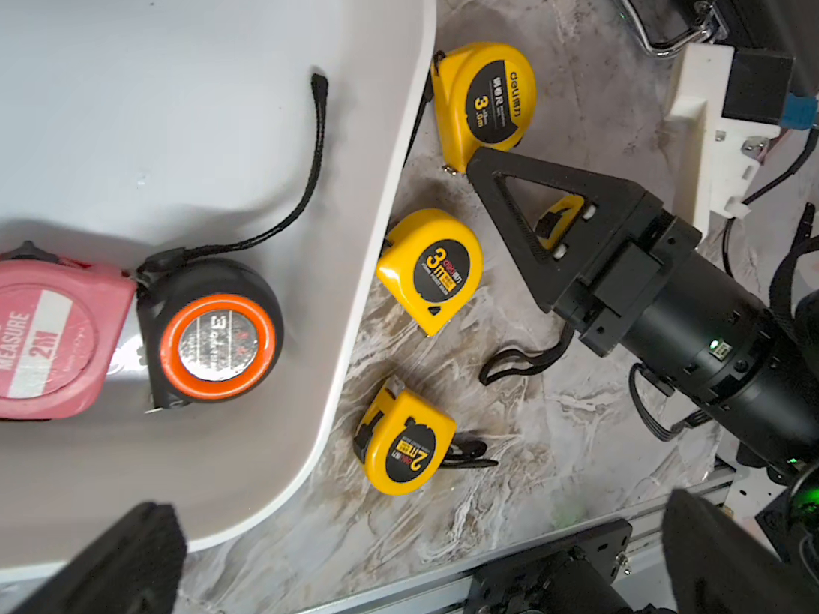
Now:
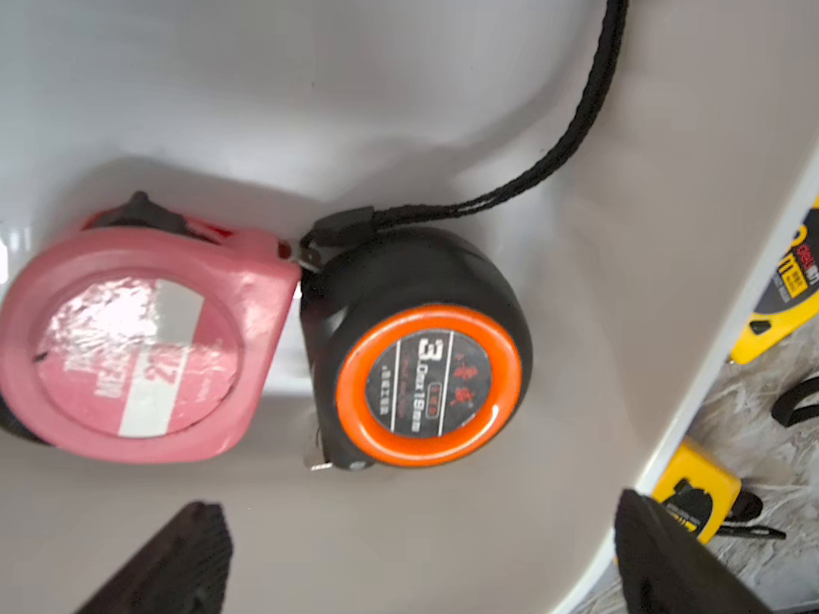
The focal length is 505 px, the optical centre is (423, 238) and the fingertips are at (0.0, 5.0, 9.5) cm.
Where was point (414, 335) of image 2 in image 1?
[207, 314]
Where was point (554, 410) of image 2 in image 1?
[304, 362]
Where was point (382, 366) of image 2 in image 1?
[188, 334]
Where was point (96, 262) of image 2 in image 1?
out of view
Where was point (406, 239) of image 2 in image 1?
[205, 264]
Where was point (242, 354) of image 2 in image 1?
[97, 337]
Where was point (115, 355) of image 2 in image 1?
[10, 340]
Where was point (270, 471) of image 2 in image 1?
[116, 431]
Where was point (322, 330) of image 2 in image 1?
[150, 314]
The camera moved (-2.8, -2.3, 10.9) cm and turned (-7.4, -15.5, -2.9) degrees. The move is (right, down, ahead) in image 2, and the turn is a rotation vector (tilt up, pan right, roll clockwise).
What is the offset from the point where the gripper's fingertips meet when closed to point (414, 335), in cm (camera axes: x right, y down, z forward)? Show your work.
Match in image 1: (207, 314)
Lens distortion: small
Corrected for the turn = (207, 314) rotated by (7.4, 15.5, 2.9) degrees = (355, 238)
Parallax in y = 238 - 335 = -97 px
Pixels from centre = 238 - 238 = 0 px
Depth = (focal length * move down - pixels from centre * move ahead) / parallax = (505 * (-2.3) - 0 * 10.9) / (-97) = (-1161.5 - 0) / (-97) = -1161.5 / (-97) = 12.0 cm
Right of the camera ~ -0.2 cm
Down from the camera ~ 2.1 cm
Offset = (right, down, depth) - fingertips = (-0.2, 2.1, 12.0) - (0.0, 5.0, 9.5) = (-0.2, -2.9, 2.5) cm
Would the fingertips close on that exact spot? no
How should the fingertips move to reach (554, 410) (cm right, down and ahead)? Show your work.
Match in image 1: (304, 362)
Lens distortion: small
Corrected for the turn = (304, 362) rotated by (7.4, 15.5, 2.9) degrees = (440, 289)
Parallax in y = 289 - 410 = -121 px
Pixels from centre = 289 - 238 = 51 px
Depth = (focal length * move down - pixels from centre * move ahead) / parallax = (505 * (-2.3) - 51 * 10.9) / (-121) = (-1161.5 - 555.9) / (-121) = -1717.4 / (-121) = 14.2 cm
Right of the camera ~ 3.7 cm
Down from the camera ~ 4.5 cm
Offset = (right, down, depth) - fingertips = (3.7, 4.5, 14.2) - (0.0, 5.0, 9.5) = (3.7, -0.5, 4.7) cm
Would the fingertips close on that exact spot? no
